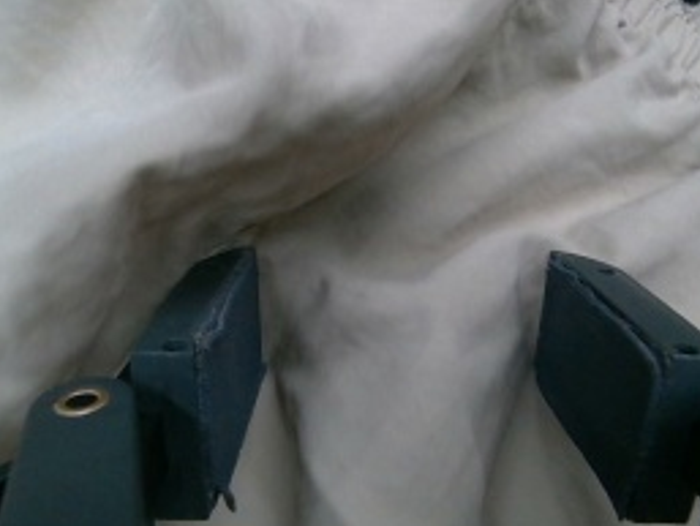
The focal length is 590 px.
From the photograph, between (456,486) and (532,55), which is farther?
(532,55)

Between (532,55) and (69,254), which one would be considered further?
(532,55)

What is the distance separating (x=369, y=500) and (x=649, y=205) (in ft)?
0.29

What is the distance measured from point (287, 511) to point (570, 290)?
0.06 metres

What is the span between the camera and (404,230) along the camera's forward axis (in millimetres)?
124

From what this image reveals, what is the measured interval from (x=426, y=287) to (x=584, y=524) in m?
0.05

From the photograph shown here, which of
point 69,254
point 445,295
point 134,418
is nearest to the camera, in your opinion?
point 134,418

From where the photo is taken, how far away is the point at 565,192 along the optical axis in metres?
0.13

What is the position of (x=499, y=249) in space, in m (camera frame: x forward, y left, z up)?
(0.120, -0.030, 0.003)

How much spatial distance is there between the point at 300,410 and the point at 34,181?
5.7 cm

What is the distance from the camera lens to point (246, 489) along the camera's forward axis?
98mm

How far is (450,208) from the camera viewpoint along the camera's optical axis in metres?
0.12

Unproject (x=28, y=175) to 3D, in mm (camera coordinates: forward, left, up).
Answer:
(92, 50, 13)

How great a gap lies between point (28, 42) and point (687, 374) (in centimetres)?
15.3

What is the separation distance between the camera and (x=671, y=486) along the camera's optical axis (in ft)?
0.24

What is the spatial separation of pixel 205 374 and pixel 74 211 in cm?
3.5

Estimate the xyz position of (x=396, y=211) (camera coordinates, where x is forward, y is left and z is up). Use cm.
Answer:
(12.7, -1.0, 1.1)

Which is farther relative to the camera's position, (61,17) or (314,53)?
(61,17)

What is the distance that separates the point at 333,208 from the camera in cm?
12.8

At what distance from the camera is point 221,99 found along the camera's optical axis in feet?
0.31

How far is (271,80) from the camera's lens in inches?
3.75

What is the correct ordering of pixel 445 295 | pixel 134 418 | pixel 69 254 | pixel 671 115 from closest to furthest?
pixel 134 418, pixel 69 254, pixel 445 295, pixel 671 115

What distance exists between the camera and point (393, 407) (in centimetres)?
9.9
